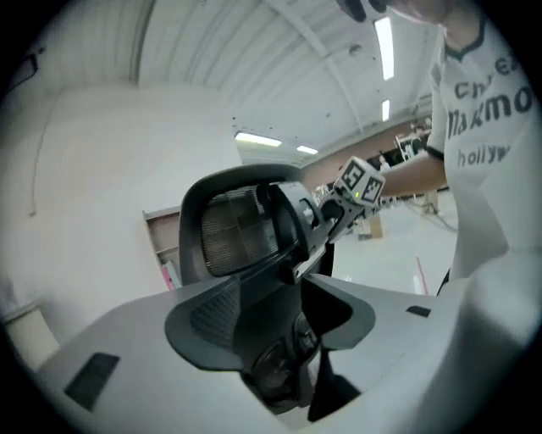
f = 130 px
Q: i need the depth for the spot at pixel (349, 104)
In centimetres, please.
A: That's 226.0 cm.
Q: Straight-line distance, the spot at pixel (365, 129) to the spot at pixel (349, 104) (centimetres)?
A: Close to 200.1 cm.
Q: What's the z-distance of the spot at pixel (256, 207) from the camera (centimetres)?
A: The spot at pixel (256, 207) sits about 20.2 cm away.
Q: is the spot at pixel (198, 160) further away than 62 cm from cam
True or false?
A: True.
